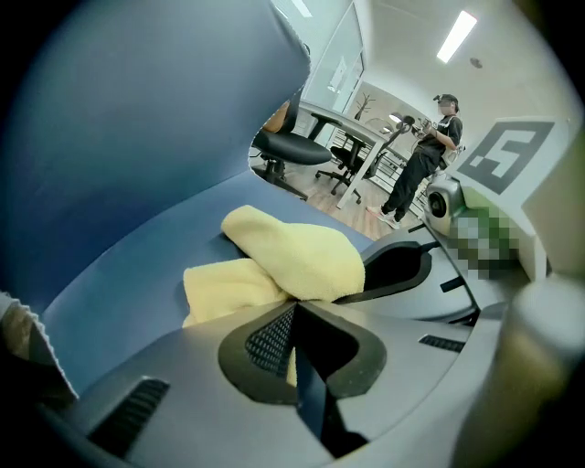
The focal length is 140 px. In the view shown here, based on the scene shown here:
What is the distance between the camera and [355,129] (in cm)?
85.3

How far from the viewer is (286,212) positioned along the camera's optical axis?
0.216 m

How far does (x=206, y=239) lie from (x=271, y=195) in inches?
5.34

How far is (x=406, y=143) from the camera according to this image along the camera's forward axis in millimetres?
2261

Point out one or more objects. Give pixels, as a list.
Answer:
- seat (147, 266)
- standing person (422, 160)

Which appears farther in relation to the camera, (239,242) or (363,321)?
(239,242)

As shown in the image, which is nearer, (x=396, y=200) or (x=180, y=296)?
(x=180, y=296)

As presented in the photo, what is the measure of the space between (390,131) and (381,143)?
248.6 centimetres

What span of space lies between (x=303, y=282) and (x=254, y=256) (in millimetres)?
48

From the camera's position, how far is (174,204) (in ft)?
0.434

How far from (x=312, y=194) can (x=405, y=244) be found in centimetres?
126.2

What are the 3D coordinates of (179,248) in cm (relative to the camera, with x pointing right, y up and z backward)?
(-11.1, -1.4, -11.3)

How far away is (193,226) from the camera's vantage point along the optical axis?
13.3cm

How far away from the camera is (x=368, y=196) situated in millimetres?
2009

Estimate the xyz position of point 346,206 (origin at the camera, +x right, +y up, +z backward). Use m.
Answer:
(0.574, 0.300, -1.400)

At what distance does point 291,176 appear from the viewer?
139.3 centimetres

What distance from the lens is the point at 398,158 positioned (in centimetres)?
255.1

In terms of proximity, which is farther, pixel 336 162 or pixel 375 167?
pixel 336 162
